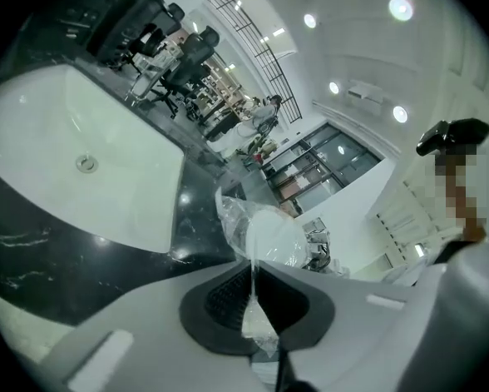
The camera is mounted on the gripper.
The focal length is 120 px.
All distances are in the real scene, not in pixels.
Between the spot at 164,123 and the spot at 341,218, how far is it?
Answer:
4.35 m
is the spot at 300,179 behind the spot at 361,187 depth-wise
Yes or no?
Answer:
yes
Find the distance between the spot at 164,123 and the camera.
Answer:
0.29 m
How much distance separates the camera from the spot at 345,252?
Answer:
2.75 m
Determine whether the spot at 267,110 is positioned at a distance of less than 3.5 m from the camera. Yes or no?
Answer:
yes
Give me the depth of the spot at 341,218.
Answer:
3.15 m
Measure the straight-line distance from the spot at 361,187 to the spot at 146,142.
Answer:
4.83 m
